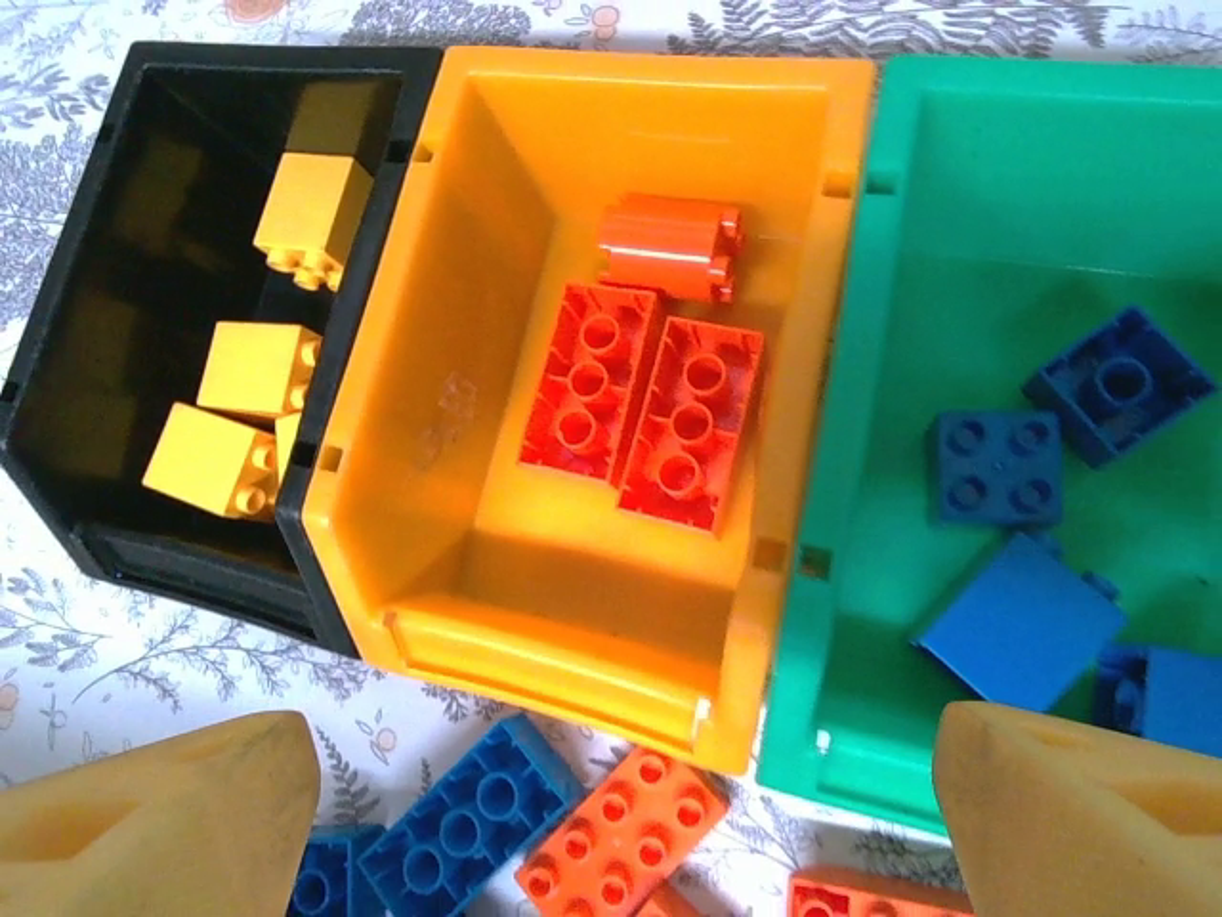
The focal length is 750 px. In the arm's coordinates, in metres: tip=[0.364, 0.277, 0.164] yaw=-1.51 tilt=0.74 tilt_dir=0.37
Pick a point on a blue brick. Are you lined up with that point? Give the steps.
Blue brick: at (1121, 383)
Where the gripper would land if lowered straight down: (721, 700)
Gap right in the picture ≈ 0.110 m
Gap up in the picture ≈ 0.081 m
Picture right, in the arm's axes = (cos(yaw), sin(yaw)) = (cos(-1.51), sin(-1.51)) = (0.061, -0.998)
Picture up, in the arm's axes = (-sin(yaw), cos(yaw)) = (0.998, 0.061)
Move = gap right * picture right + gap up * picture up = 0.110 * (0.061, -0.998) + 0.081 * (0.998, 0.061) = (0.088, -0.105) m
New position = tip + move = (0.364, 0.277) + (0.088, -0.105) = (0.452, 0.172) m
Distance to move = sqrt(0.088^2 + (-0.105)^2) = 0.137 m
Lined up (within 0.02 m)? 0.137 >= 0.02, so no
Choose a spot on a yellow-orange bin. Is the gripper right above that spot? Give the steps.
Yellow-orange bin: at (489, 574)
Where the gripper would land if lowered straight down: (721, 700)
Gap right in the picture ≈ -0.084 m
Gap up in the picture ≈ 0.039 m
Picture right, in the arm's axes = (cos(yaw), sin(yaw)) = (cos(-1.51), sin(-1.51)) = (0.061, -0.998)
Picture up, in the arm's axes = (-sin(yaw), cos(yaw)) = (0.998, 0.061)
Move = gap right * picture right + gap up * picture up = -0.084 * (0.061, -0.998) + 0.039 * (0.998, 0.061) = (0.034, 0.086) m
New position = tip + move = (0.364, 0.277) + (0.034, 0.086) = (0.398, 0.363) m
Distance to move = sqrt(0.034^2 + 0.086^2) = 0.092 m
Lined up (within 0.02 m)? 0.092 >= 0.02, so no
